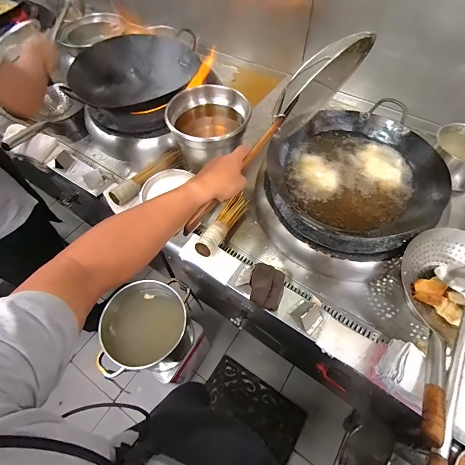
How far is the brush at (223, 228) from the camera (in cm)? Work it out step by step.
Edges: (244, 195), (199, 254)
True size parallel to the image plane ~ 21.5 cm
Apparent size = sqrt((244 - 199)**2 + (254 - 195)**2) = 74 px
Focal length ~ 280 px
Depth = focal length * true size / apparent size = 280 * 21.5 / 74 = 81.4 cm
